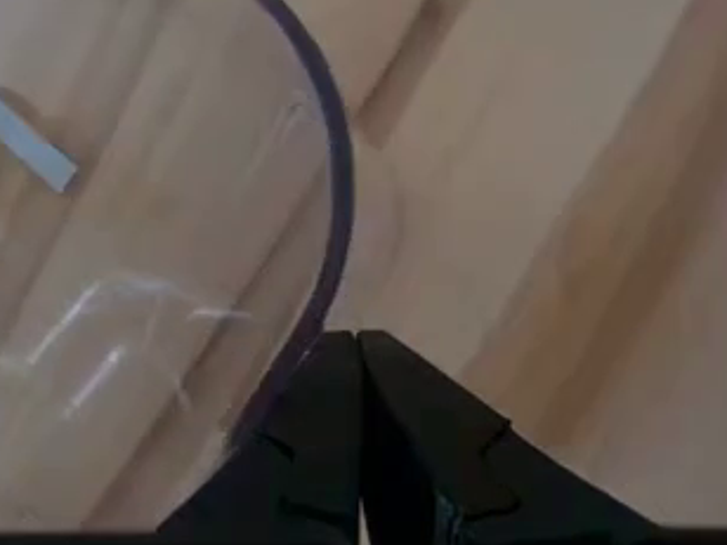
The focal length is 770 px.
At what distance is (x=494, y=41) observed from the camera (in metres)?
0.186

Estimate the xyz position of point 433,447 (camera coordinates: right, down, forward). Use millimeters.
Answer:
(6, 16, 72)

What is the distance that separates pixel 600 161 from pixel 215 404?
0.114m

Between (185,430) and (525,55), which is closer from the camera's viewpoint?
(525,55)

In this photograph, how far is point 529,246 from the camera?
18.6 centimetres

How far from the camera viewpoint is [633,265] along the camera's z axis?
0.182m

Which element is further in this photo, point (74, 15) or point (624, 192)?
point (74, 15)

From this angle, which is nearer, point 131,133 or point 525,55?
point 525,55

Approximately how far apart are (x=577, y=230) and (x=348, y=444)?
0.125 metres

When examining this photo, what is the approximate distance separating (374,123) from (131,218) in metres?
0.072

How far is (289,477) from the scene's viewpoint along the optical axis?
65mm

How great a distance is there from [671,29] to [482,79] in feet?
0.139

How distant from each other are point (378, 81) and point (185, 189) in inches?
2.33

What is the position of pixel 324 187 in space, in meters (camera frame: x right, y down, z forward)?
(-0.010, -0.022, 0.195)

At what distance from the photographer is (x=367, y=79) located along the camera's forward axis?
0.630 ft

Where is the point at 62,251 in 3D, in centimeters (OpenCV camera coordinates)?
(-8.7, -0.6, 21.1)

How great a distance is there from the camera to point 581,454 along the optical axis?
18.5 centimetres

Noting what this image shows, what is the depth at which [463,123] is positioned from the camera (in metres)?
0.188

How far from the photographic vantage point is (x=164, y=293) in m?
0.205

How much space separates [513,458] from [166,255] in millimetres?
152

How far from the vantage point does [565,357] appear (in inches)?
7.29
